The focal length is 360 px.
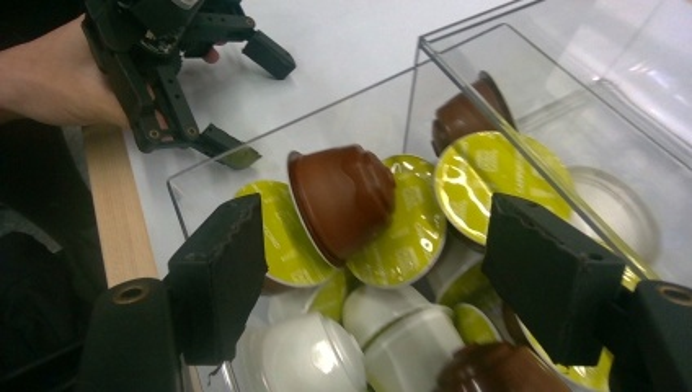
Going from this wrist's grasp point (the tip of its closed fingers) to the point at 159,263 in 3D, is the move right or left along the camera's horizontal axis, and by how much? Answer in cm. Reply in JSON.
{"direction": "left", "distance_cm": 13.0}

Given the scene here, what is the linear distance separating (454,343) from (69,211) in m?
0.45

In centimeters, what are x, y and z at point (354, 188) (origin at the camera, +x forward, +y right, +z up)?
(13.2, 0.4, 0.3)

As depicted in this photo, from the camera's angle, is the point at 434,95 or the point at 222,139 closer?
the point at 434,95

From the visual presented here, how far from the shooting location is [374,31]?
13.02 inches

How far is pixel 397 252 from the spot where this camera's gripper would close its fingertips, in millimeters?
45

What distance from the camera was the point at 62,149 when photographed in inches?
14.45

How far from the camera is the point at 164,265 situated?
22.8cm

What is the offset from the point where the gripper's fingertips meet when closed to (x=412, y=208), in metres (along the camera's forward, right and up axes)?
(0.042, 0.020, 0.001)

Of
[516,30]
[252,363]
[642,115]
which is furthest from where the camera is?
[642,115]

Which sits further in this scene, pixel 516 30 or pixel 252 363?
pixel 516 30

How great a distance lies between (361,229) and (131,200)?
0.716ft

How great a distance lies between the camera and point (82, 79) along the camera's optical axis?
0.22 m

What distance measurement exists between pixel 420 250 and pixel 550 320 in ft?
0.24

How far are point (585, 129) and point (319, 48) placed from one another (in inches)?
8.95

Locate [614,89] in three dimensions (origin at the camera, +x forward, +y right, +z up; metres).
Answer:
(0.277, 0.211, 0.084)

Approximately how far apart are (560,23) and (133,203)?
0.39m

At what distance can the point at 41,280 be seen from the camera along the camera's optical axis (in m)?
0.26

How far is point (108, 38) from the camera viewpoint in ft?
0.64

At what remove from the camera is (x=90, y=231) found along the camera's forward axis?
331mm

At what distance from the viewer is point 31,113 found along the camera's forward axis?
0.771 ft

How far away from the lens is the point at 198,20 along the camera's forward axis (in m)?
0.24

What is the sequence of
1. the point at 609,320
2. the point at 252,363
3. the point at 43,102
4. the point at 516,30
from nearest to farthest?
the point at 609,320 < the point at 252,363 < the point at 516,30 < the point at 43,102

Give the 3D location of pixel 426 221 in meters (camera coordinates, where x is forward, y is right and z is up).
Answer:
(0.149, 0.034, -0.011)

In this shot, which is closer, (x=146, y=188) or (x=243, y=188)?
(x=243, y=188)

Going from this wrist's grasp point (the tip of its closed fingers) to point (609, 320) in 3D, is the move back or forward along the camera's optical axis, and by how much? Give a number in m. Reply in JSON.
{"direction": "back", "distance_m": 0.045}

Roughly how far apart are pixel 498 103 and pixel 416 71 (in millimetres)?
39
